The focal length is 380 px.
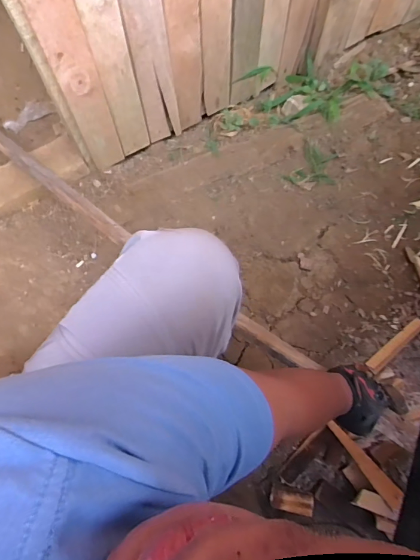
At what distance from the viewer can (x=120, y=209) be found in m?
1.06

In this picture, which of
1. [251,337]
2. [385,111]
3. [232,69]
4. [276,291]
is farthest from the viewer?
[385,111]

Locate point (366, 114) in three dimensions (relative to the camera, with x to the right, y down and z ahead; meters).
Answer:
(0.480, -0.507, 1.164)

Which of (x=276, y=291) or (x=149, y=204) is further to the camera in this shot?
(x=149, y=204)

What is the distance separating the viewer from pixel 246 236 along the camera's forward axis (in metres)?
1.02

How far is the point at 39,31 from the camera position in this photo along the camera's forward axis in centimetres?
71.0

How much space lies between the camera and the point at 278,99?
3.970ft

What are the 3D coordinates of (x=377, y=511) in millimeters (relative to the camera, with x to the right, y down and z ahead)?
(318, 439, 719)

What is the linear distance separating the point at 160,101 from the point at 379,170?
646 mm

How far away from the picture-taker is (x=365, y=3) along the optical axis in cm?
116.3

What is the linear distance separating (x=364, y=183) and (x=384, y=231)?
15.7cm

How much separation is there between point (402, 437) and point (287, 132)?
0.89 meters

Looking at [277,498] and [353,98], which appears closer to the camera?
[277,498]

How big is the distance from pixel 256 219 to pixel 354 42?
0.76m

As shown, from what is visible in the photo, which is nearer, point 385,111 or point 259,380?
point 259,380

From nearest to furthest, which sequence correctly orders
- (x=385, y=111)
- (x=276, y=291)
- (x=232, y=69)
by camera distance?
1. (x=276, y=291)
2. (x=232, y=69)
3. (x=385, y=111)

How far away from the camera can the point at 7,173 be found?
105.4cm

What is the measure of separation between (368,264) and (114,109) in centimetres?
75.5

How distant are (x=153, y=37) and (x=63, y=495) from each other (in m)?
0.96

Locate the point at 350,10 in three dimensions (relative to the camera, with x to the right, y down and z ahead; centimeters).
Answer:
(40.4, -77.3, 108.8)

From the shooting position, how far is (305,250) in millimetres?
1012

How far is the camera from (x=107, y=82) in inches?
34.65

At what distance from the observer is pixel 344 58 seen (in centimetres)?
127.9
